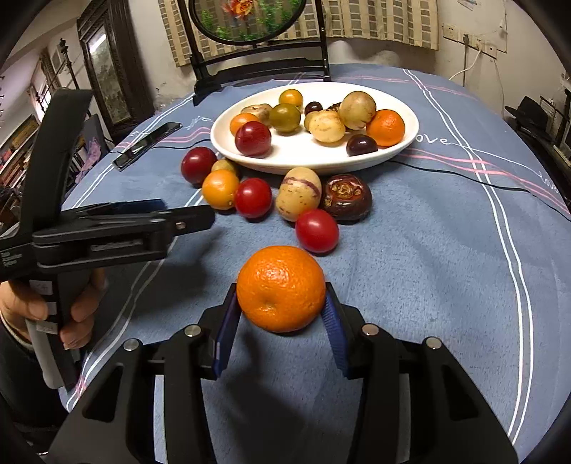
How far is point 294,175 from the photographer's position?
15.0 centimetres

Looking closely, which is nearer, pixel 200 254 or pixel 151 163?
pixel 200 254

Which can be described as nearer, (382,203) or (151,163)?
(382,203)

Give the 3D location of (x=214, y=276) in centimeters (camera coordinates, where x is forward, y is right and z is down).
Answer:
(15.1, -4.9, 3.1)

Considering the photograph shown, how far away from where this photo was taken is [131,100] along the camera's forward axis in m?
1.048

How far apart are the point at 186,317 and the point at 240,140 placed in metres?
0.170

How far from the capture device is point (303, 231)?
0.462 ft

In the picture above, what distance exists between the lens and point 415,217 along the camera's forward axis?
15.0 cm

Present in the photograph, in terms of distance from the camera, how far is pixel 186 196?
21.8 centimetres

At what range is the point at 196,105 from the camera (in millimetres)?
461

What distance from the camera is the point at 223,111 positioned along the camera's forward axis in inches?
14.44

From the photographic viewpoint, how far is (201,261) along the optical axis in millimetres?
162

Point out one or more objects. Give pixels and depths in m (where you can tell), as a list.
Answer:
- black cable (463, 176)
- striped pale melon (298, 193): 0.146 m
- dark brown fruit (347, 196): 0.154 m
- dark mirror stand (257, 54)
- small red tomato (317, 230): 0.136 m
- mandarin (282, 287): 0.096 m

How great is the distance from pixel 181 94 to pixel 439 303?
1695 millimetres

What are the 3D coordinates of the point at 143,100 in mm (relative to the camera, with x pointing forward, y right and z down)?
(1108, -986, -941)

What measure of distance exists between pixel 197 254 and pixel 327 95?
307 mm

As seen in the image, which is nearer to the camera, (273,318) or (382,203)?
(273,318)
